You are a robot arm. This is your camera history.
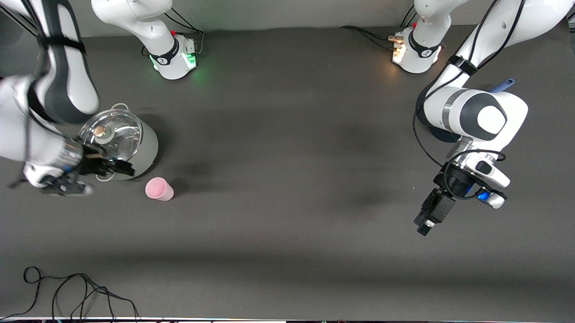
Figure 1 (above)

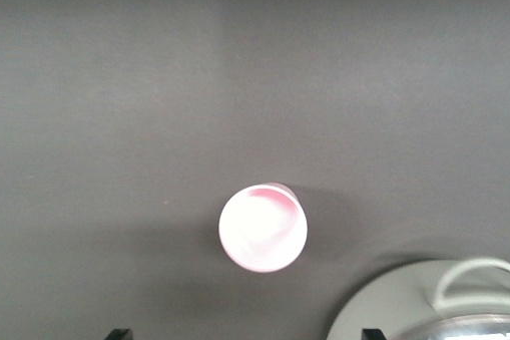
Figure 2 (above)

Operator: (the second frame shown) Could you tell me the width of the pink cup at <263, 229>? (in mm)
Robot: 80
